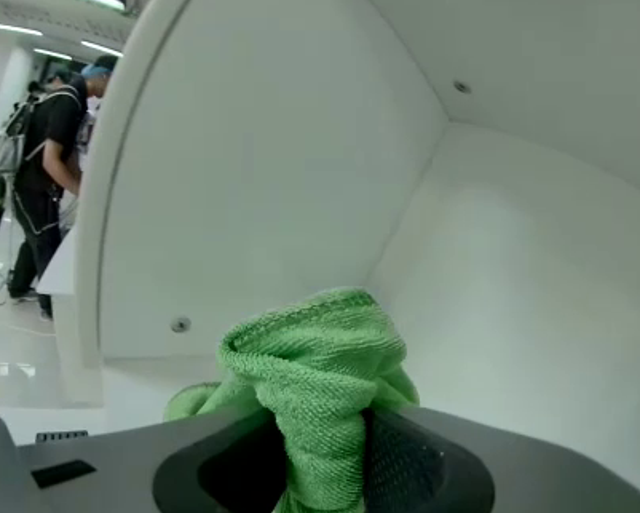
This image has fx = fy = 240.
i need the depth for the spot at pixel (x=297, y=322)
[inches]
3.6 in
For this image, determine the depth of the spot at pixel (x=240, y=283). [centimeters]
19.0 cm
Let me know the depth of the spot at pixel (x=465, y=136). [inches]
8.9 in
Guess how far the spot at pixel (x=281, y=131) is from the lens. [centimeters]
15.8 cm
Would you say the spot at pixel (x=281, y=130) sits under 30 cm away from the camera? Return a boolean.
true
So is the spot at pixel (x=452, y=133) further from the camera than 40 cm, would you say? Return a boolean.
false
